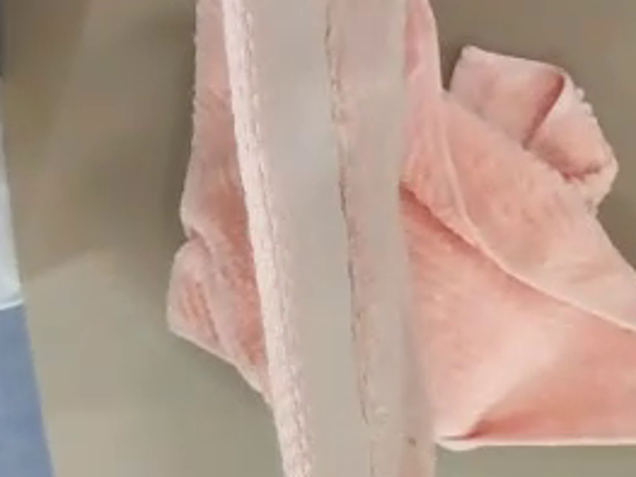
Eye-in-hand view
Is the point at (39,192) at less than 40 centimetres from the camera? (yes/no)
no
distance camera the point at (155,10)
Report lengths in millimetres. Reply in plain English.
Seen from the camera, the point at (155,10) lies at a depth of 539 millimetres.
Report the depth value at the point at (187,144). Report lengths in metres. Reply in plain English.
Relative to the camera, the point at (187,144) sits at a depth of 0.543 metres.
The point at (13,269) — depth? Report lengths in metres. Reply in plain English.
The point at (13,269) sits 0.611 metres from the camera.
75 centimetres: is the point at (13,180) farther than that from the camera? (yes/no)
no
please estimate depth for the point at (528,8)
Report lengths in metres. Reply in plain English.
From the viewpoint of this photo, the point at (528,8) is 0.465 metres away.
